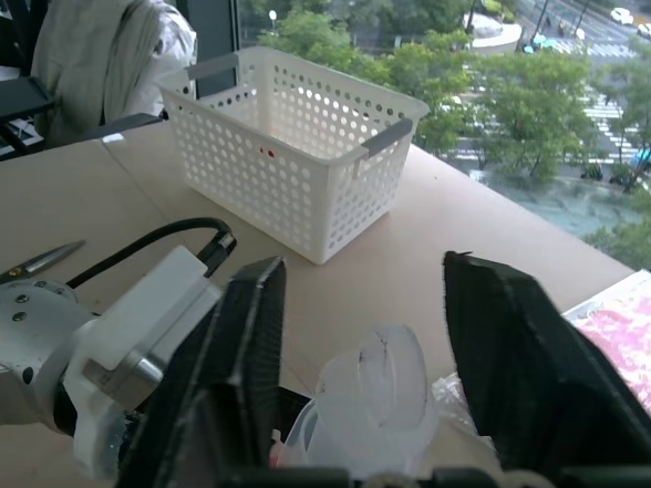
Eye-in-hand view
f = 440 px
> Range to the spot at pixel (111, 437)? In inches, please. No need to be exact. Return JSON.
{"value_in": 7}
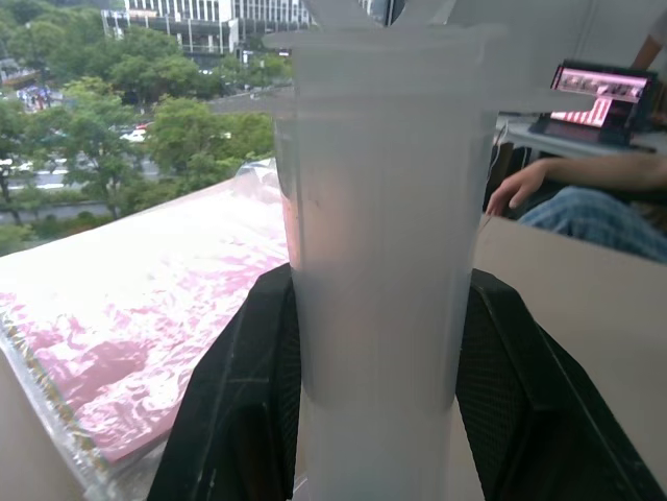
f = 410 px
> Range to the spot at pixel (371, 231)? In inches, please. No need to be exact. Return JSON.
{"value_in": 3}
